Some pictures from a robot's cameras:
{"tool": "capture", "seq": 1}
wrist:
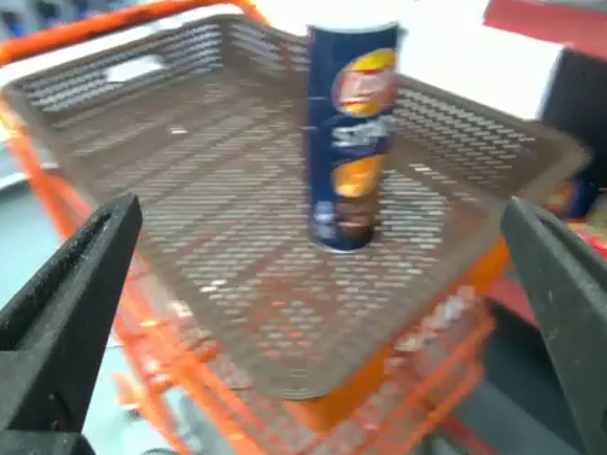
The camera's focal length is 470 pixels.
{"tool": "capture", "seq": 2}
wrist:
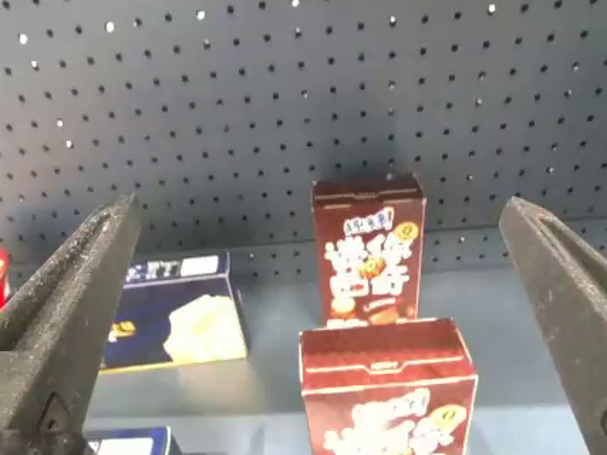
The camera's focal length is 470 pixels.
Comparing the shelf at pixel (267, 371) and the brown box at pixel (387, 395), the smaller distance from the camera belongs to the brown box.
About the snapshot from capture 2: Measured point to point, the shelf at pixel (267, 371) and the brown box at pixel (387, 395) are twenty-one centimetres apart.
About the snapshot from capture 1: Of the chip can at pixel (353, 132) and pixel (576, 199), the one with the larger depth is pixel (576, 199).
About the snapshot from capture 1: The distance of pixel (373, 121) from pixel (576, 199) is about fifty-seven centimetres.
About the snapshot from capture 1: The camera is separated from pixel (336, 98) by thirty-two centimetres.
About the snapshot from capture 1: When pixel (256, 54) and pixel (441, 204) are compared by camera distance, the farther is pixel (256, 54).
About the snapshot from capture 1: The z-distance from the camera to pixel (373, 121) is thirty-three centimetres.
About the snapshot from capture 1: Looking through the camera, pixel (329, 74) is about thirty-one centimetres away.
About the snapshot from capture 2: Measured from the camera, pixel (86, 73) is thirty-eight centimetres away.
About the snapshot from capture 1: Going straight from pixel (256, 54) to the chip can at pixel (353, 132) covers thirty-seven centimetres.
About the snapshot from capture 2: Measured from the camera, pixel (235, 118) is forty-one centimetres away.
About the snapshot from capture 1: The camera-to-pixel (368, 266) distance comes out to forty-two centimetres.
